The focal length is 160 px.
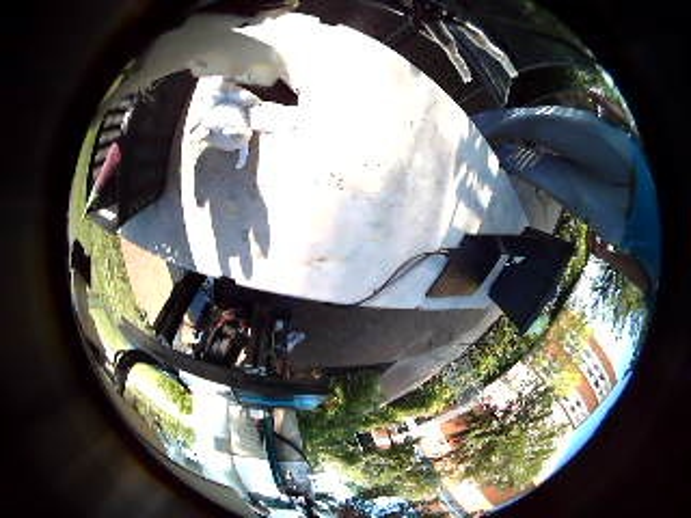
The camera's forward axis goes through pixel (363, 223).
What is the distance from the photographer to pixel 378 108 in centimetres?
24.5

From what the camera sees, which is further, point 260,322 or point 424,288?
point 424,288

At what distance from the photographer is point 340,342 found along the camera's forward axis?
1.320 m

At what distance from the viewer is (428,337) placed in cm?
185.9

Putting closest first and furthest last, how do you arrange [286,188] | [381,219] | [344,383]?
[286,188] < [381,219] < [344,383]

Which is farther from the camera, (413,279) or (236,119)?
(413,279)

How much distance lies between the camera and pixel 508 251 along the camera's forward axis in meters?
0.484

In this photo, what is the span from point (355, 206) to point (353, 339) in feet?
4.736

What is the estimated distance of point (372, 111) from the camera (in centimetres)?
24.4

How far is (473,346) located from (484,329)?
1.880 ft

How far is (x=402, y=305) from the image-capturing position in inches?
20.43

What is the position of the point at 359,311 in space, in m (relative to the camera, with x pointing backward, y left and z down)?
(-1.211, 0.010, 0.567)

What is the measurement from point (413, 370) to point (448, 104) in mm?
3546

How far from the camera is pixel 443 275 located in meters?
0.485

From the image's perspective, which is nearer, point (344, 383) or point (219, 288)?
point (219, 288)

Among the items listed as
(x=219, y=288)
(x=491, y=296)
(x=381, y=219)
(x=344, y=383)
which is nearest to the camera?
(x=381, y=219)

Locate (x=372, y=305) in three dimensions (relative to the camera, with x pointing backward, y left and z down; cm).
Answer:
(-47.1, -3.5, 19.9)

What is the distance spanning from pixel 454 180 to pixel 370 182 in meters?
0.227

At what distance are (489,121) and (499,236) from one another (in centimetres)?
56.1

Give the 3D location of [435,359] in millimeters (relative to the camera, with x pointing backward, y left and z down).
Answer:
(-2512, -1439, 2321)

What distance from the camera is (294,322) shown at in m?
1.065

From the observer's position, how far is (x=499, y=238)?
0.357 m

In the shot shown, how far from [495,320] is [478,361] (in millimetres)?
1108
